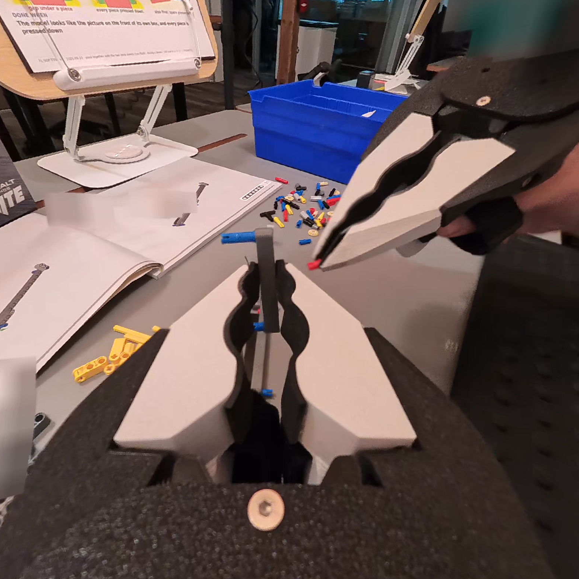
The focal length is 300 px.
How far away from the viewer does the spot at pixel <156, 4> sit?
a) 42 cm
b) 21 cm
a
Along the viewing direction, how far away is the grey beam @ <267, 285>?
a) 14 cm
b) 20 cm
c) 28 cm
a
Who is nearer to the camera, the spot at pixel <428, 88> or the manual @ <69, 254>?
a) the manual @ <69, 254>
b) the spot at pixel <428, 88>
b
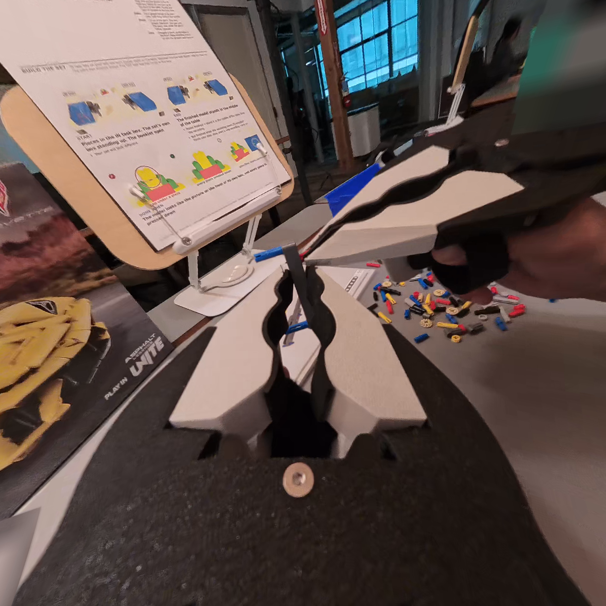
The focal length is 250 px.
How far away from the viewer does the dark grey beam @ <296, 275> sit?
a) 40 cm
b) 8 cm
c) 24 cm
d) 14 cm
d
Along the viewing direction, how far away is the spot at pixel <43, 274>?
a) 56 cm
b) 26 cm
b
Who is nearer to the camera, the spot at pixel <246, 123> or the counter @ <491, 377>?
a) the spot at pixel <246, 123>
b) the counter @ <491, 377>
b
